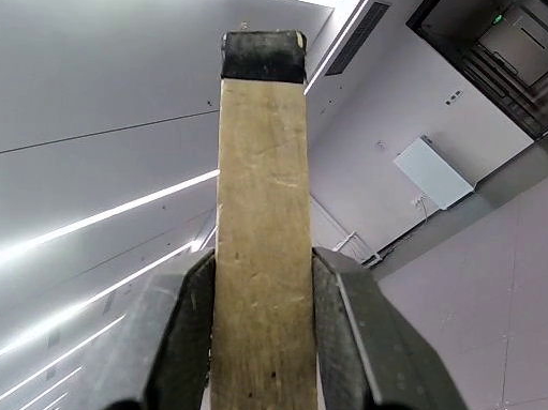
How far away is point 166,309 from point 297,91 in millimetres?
88

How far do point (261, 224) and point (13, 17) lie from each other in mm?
2257

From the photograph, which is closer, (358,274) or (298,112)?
(358,274)

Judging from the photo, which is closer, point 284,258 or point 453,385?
point 453,385

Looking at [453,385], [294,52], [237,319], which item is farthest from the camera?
[294,52]

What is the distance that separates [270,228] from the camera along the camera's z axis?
98 mm

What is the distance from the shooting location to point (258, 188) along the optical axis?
104mm

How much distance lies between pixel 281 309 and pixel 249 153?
52 millimetres

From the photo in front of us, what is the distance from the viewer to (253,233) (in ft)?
0.318

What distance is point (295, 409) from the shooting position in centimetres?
7.9

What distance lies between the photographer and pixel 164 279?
7.4 centimetres

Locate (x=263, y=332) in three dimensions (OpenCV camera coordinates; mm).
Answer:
(-3, 35, 85)

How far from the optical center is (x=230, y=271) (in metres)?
0.092

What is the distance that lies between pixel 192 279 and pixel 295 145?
5.8 cm

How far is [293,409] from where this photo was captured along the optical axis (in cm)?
7.9

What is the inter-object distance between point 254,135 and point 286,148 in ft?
0.038

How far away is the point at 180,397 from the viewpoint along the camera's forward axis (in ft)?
0.209

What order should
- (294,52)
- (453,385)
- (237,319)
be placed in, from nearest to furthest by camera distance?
(453,385) < (237,319) < (294,52)

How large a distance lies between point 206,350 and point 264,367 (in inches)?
0.63

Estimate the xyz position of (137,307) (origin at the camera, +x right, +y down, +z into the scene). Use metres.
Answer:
(-0.029, 0.022, 0.067)

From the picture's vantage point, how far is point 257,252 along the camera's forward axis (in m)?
0.094

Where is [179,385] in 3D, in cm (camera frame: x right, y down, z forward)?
(-1.9, 3.7, 6.3)

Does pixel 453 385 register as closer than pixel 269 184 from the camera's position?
Yes
